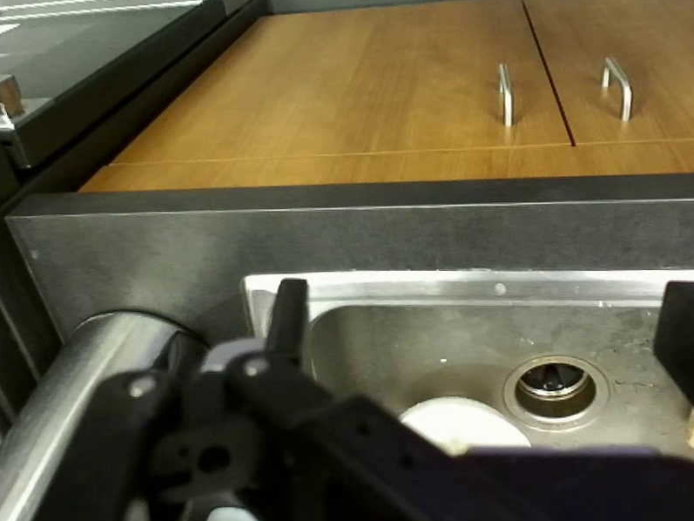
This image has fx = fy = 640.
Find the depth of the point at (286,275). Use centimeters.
51.0
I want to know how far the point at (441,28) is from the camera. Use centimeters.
100.4
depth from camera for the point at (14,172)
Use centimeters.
55.5
